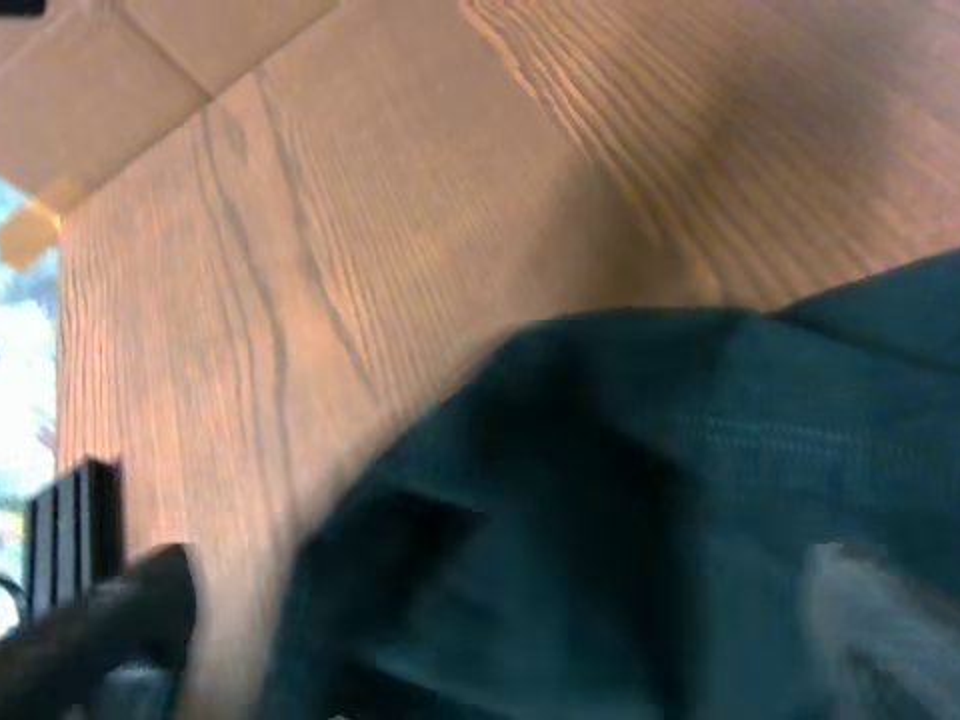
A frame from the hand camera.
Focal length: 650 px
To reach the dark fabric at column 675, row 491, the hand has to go right.
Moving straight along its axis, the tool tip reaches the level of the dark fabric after 15.6 centimeters.
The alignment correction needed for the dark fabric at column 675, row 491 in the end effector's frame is 7.4 centimeters to the right and 9.5 centimeters down.
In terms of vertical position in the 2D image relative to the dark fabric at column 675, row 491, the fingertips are further down.
